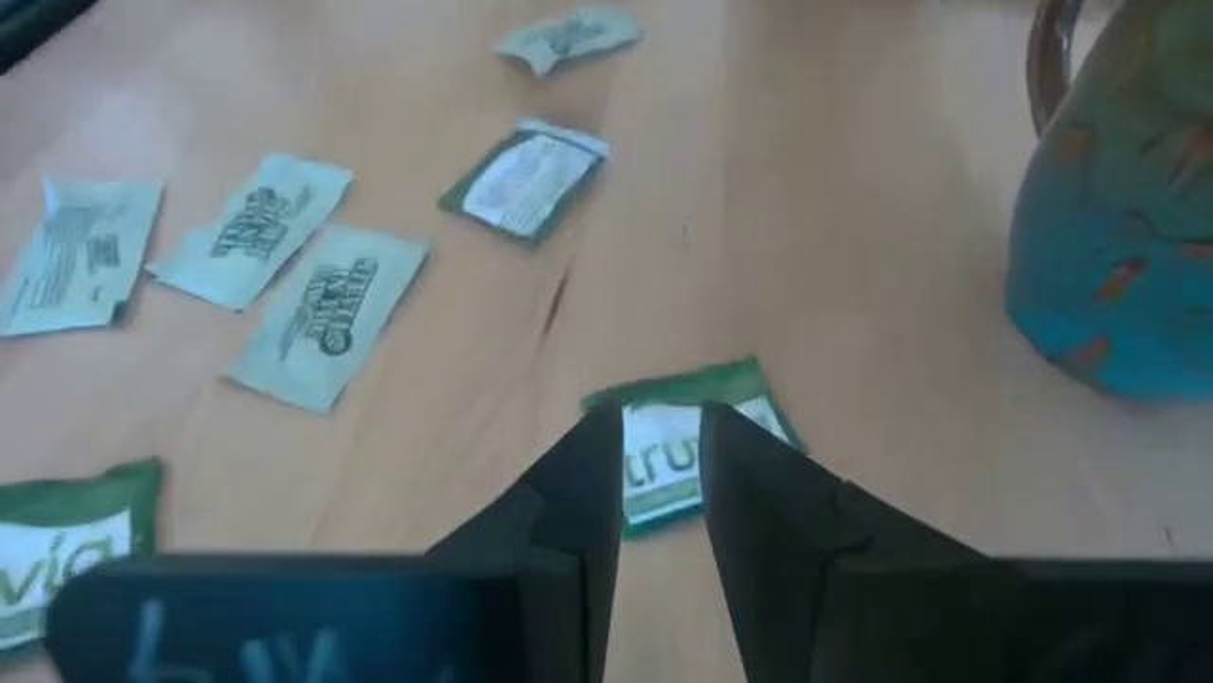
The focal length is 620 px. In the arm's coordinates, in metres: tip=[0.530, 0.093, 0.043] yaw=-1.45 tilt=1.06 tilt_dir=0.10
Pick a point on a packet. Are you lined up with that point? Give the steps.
Packet: pixel (668, 461)
Where the gripper would land if it went straight down: (643, 544)
Offset right in the picture ~ 0.007 m
Offset up in the picture ~ 0.019 m
Picture right, in the arm's axes = (cos(yaw), sin(yaw)) = (cos(-1.45), sin(-1.45)) = (0.121, -0.993)
Picture up, in the arm's axes = (-sin(yaw), cos(yaw)) = (0.993, 0.121)
Move = offset right * picture right + offset up * picture up = 0.007 * (0.121, -0.993) + 0.019 * (0.993, 0.121) = (0.020, -0.005) m
Goal = tip + move = (0.530, 0.093) + (0.020, -0.005) = (0.550, 0.088) m
Length of the move = sqrt(0.020**2 + (-0.005)**2) = 0.021 m
Lined up (within 0.02 m)? 0.021 >= 0.02, so no
